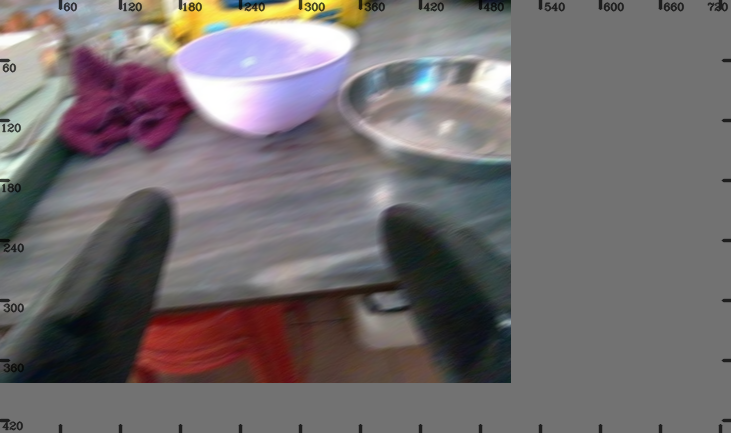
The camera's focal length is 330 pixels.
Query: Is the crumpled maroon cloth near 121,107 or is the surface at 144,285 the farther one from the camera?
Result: the crumpled maroon cloth near 121,107
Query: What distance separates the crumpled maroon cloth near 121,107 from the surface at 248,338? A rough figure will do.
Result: 0.34 m
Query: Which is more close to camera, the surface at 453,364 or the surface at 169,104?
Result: the surface at 453,364
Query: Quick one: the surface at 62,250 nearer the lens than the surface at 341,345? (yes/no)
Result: yes
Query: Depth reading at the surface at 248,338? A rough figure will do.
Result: 0.44 m
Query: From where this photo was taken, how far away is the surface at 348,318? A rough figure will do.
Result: 0.86 m
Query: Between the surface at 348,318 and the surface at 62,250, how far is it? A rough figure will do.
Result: 0.81 m
